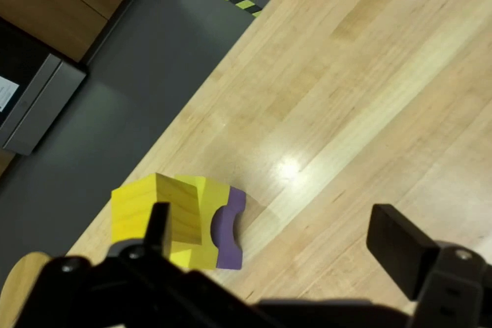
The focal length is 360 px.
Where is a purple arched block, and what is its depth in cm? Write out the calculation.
Position in the image: (229, 251)
Edge pixels: (225, 268), (230, 187)
Size in pixels = √((230 - 225)² + (268 - 187)²) = 81 px
Real size ≈ 7.4 cm
Distance = focal length × real size / size in pixels = 360 × 7.4 / 81 = 32.9 cm
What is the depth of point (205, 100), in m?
0.439
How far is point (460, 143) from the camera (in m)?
0.266
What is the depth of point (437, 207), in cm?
26.5
